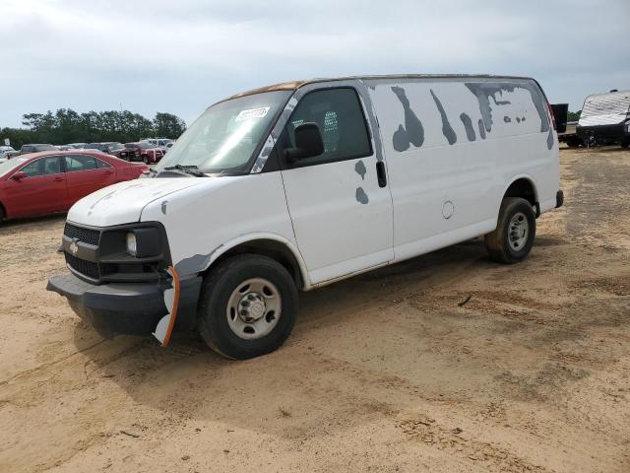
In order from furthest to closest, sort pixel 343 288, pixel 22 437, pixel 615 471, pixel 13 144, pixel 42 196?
pixel 13 144, pixel 42 196, pixel 343 288, pixel 22 437, pixel 615 471

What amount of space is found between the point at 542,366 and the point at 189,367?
2559 mm

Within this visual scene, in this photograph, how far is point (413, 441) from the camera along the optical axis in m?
2.85

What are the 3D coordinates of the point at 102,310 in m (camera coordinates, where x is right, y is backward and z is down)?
(-1.44, -3.53, 0.50)

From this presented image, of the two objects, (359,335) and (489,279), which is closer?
(359,335)

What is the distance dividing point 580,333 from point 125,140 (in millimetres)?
81795

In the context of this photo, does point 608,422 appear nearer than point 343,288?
Yes

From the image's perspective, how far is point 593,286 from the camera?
5270 mm

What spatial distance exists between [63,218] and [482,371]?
11.0 metres

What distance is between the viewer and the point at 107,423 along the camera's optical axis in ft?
10.7

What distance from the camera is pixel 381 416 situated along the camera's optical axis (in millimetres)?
3117

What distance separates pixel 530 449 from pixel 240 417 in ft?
5.45

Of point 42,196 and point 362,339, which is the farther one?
point 42,196

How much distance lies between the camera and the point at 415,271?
616cm

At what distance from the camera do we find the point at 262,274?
12.7 feet

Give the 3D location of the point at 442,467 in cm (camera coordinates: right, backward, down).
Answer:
(64, -263, 117)

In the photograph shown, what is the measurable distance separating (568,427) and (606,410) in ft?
1.10

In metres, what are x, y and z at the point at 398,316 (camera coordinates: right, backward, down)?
(0.76, -4.73, 0.73)

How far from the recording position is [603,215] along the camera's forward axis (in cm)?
883

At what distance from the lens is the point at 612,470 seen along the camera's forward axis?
2.55m

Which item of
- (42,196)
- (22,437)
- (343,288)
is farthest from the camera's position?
(42,196)

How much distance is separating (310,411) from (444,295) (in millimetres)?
2508

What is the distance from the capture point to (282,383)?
11.8ft
